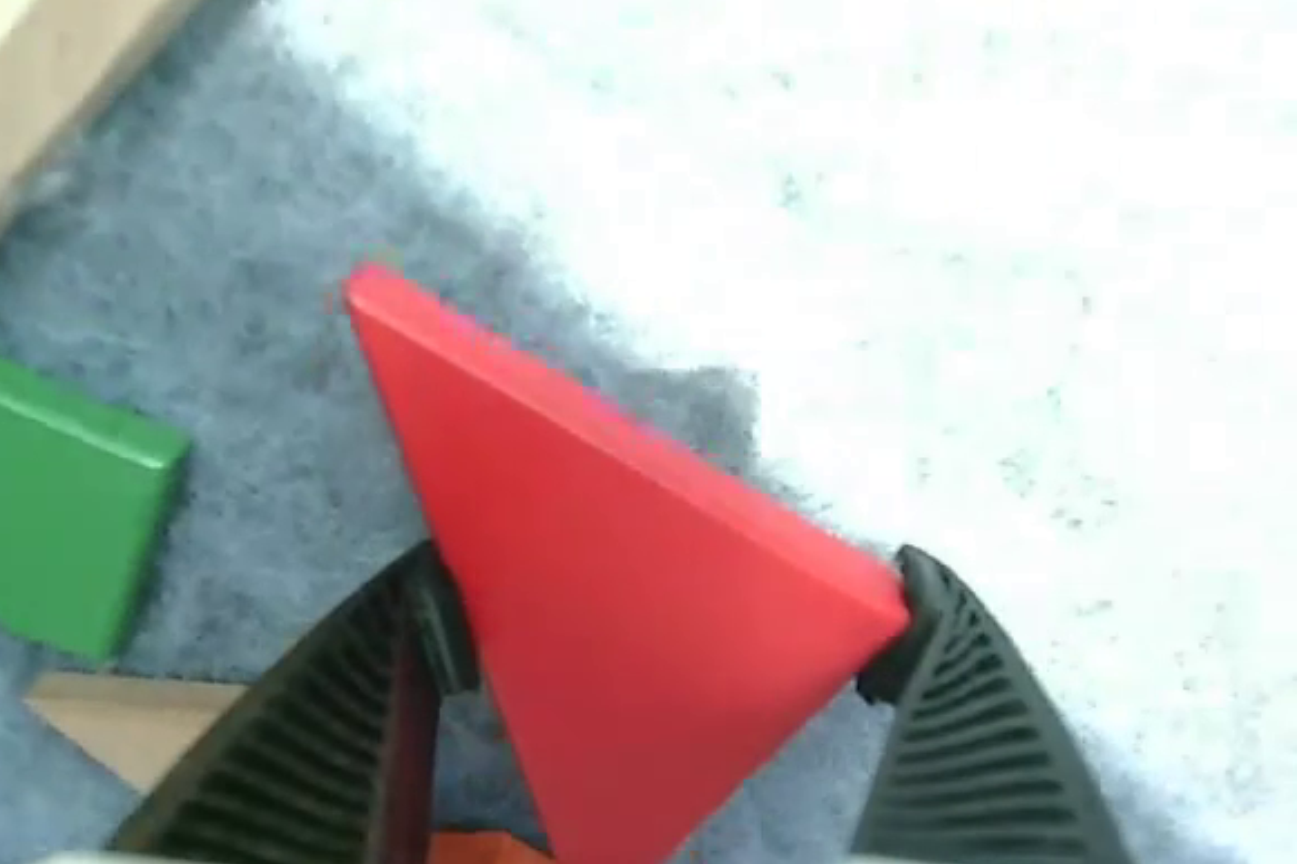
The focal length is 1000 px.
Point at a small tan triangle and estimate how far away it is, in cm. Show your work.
Location: (132, 722)
Opposite edges: (127, 783), (135, 678)
Size in pixels = √((135 - 127)² + (783 - 678)²) = 105 px
True size ≈ 1.5 cm
Distance from the camera = focal length × true size / size in pixels = 1000 × 1.5 / 105 = 14.3 cm
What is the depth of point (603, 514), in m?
0.108
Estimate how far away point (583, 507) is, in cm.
10.8
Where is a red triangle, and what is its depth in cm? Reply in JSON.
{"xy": [664, 619], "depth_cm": 11.3}
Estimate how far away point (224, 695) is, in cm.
14.4
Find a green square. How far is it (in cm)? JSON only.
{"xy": [18, 496], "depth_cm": 12.6}
